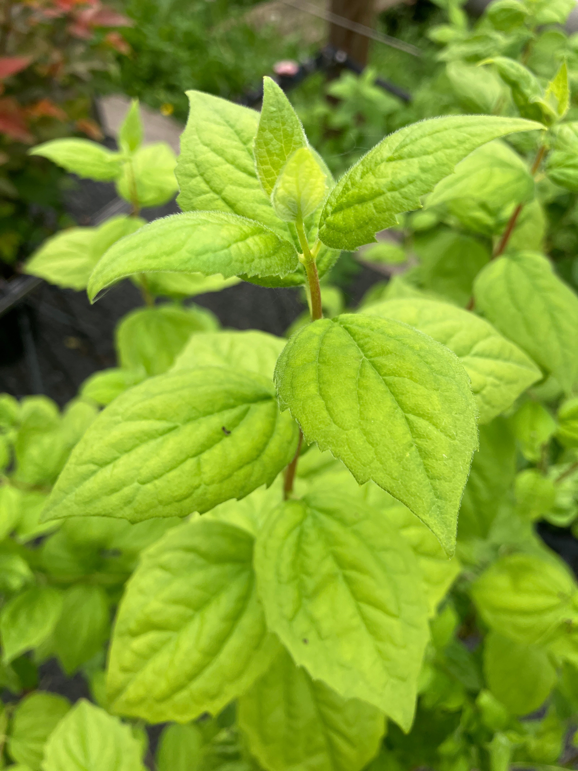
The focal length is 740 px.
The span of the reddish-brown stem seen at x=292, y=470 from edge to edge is 3 mm.
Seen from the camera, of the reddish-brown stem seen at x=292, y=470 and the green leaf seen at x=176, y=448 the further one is the reddish-brown stem.
